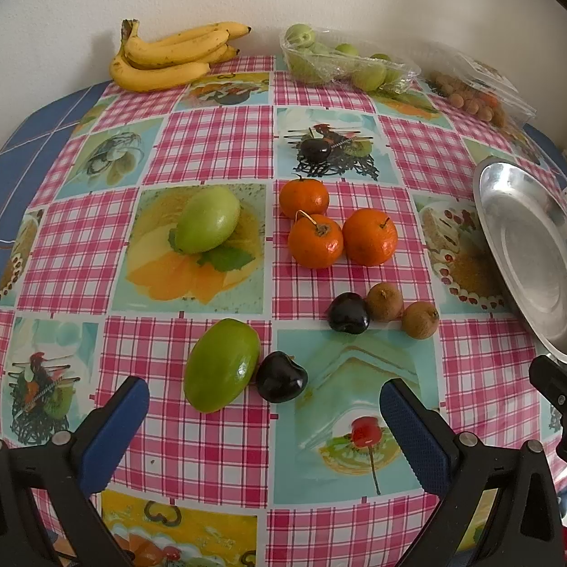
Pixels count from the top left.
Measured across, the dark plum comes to 1.1in.
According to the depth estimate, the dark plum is 5.7in from the camera.
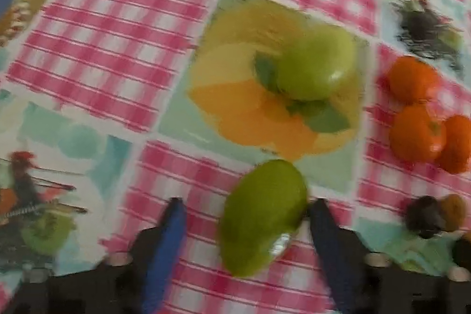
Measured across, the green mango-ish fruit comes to 1.1in.
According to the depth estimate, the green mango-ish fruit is 4.2in from the camera.
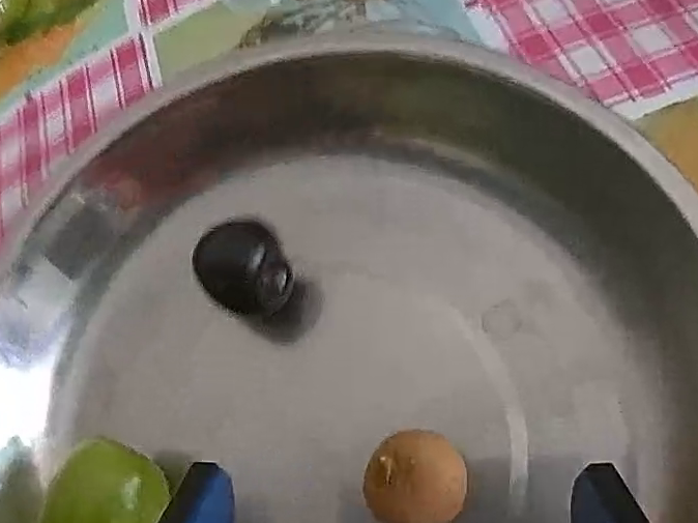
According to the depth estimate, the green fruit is 5.7in from the camera.
